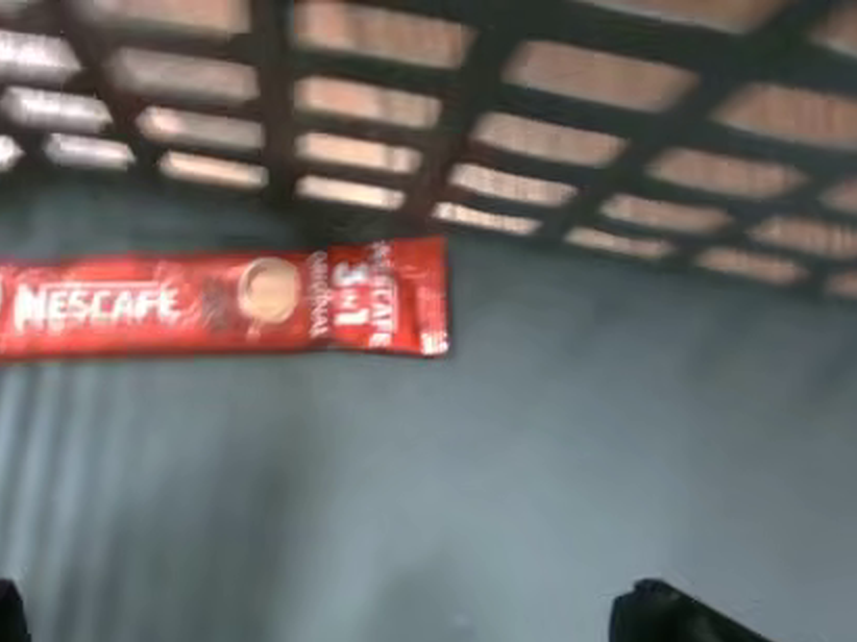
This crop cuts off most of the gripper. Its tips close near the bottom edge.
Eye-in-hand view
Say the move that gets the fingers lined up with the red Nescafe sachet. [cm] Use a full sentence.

To aim the arm at the red Nescafe sachet, jog it 4 centimetres to the left and 1 centimetre up.

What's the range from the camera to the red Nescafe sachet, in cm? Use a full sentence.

From the viewpoint of this photo, the red Nescafe sachet is 19 centimetres away.

